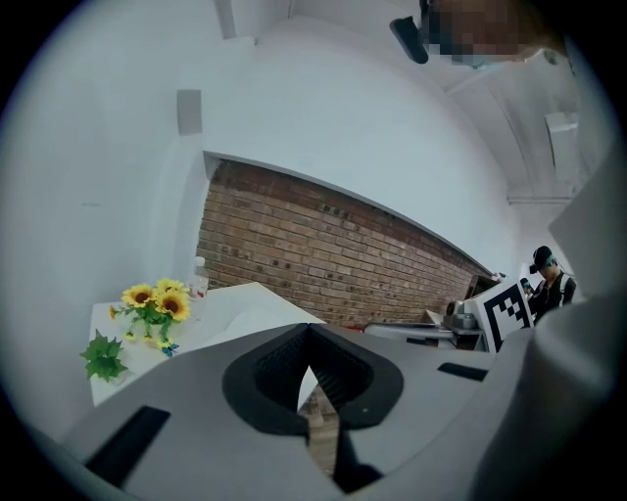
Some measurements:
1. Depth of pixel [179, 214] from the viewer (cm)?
57.4cm or so.
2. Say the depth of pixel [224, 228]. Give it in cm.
Somewhere near 80.0cm.
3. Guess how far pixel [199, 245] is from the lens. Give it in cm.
About 78.1cm from the camera.
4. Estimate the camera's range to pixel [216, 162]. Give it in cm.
Its depth is about 71.1cm.
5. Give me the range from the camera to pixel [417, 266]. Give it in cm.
It's about 113.3cm away.
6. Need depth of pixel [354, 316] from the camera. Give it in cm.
Roughly 107.2cm.
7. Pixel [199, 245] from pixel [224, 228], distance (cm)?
That's roughly 20.1cm.
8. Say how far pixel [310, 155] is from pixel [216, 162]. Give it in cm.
Somewhere around 56.3cm.
